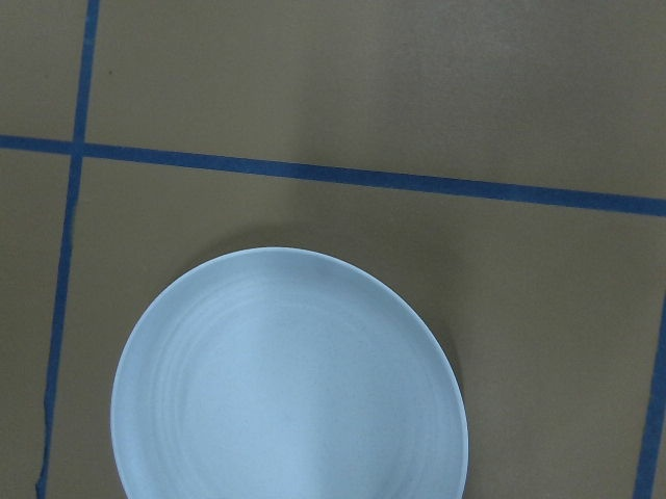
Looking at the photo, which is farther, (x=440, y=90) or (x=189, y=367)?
(x=189, y=367)

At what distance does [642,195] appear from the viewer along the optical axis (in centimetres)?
28.2

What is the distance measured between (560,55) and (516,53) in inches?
0.99

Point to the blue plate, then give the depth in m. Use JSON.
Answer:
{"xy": [292, 384], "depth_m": 0.320}

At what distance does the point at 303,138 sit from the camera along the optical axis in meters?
0.32

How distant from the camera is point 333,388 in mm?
315

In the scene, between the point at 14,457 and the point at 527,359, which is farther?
the point at 14,457

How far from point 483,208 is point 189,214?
0.648ft

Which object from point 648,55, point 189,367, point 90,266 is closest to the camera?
point 648,55

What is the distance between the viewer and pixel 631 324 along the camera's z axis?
11.21 inches

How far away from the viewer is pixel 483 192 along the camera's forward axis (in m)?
0.30

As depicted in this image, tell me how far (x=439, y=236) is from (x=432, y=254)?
1.2 cm

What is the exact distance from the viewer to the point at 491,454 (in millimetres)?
302

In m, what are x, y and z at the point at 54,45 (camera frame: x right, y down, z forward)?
(-0.208, -0.151, 0.356)

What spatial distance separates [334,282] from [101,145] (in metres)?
0.20

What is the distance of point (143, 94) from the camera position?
1.123ft

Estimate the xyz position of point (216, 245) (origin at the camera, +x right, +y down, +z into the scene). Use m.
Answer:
(-0.082, -0.001, 0.334)

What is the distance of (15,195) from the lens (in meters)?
0.36
